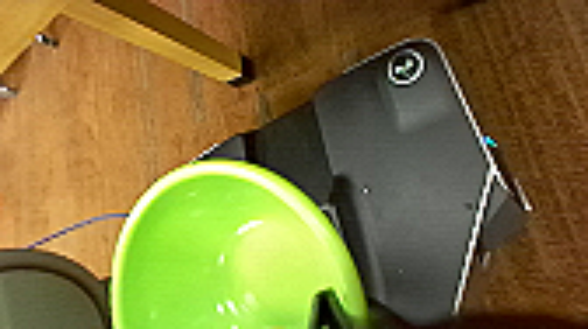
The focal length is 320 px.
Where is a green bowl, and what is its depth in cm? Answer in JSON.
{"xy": [232, 250], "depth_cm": 16.3}
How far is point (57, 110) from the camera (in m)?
1.88
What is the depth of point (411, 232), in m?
0.44
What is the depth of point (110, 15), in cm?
65.3
